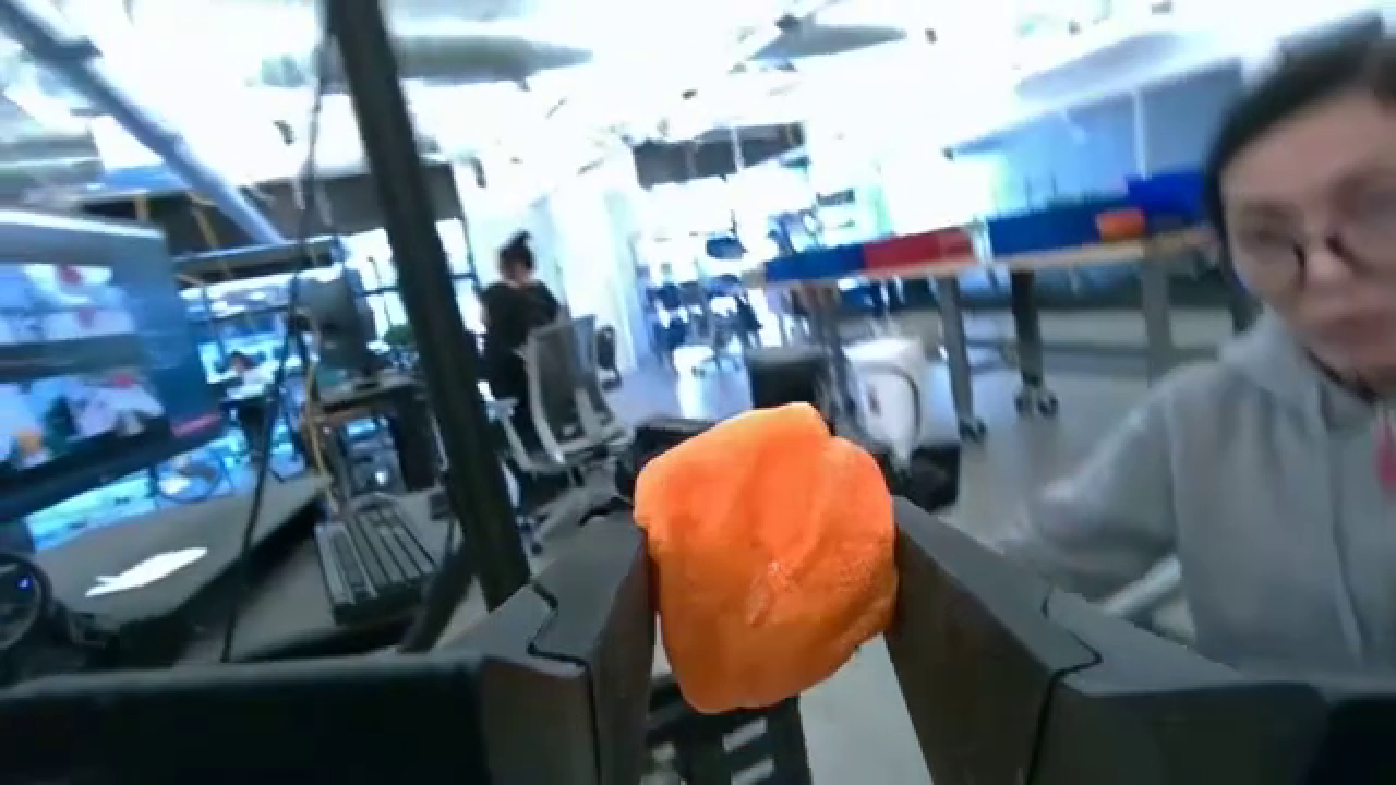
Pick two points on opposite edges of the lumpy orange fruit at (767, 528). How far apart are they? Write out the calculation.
True span ≈ 3.8 cm
Edge pixels: (740, 416), (806, 689)
Span in the image = √((806 - 740)² + (689 - 416)²) = 281 px
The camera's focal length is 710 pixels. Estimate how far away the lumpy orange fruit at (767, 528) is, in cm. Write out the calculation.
Distance = focal length · true span / span in the image = 710 · 3.8 / 281 = 9.6 cm
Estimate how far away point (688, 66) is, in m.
4.415
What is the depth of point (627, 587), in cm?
7.5
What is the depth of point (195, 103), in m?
3.763
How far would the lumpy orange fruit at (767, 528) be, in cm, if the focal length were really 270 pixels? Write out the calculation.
Distance = focal length · true span / span in the image = 270 · 3.8 / 281 = 3.7 cm
